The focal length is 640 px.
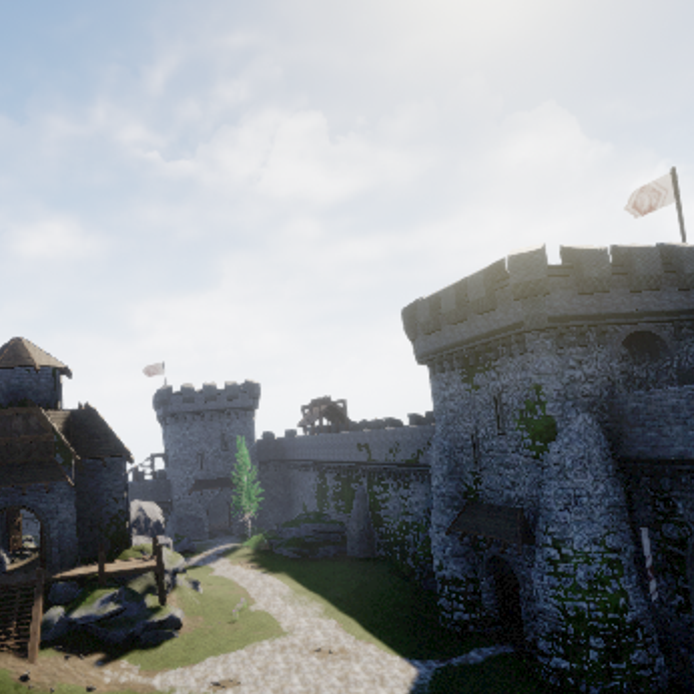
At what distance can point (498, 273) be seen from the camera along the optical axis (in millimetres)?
29434

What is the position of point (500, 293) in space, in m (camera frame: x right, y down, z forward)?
(6.46, -2.20, 28.90)

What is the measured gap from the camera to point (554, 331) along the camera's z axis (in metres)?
27.7

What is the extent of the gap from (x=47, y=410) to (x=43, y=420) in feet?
11.0

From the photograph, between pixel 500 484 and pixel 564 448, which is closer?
pixel 564 448

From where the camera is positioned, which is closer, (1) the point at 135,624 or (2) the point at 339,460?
(1) the point at 135,624

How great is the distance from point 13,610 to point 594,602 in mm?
25580

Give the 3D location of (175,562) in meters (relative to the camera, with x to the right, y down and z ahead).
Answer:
(-10.51, 13.19, 37.59)

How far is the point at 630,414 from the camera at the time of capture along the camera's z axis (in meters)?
26.9

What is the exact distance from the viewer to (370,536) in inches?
2095

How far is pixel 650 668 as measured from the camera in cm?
2499

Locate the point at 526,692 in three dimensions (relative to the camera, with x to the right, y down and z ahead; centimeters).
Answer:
(668, 1326, 2506)

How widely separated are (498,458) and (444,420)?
498 cm

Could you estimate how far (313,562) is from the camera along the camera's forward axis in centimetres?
5158

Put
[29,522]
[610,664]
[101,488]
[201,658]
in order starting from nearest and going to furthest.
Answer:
[610,664]
[201,658]
[101,488]
[29,522]

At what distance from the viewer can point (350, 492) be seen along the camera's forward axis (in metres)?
57.7

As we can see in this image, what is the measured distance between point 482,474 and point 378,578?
1635cm

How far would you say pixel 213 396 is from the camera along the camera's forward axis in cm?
7178

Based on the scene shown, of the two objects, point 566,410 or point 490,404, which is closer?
point 566,410

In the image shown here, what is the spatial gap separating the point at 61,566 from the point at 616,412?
94.3ft

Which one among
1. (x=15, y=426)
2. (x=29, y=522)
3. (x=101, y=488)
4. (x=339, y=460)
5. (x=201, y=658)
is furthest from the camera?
(x=29, y=522)

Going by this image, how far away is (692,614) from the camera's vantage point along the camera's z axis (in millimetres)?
24974

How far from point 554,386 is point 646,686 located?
37.5ft
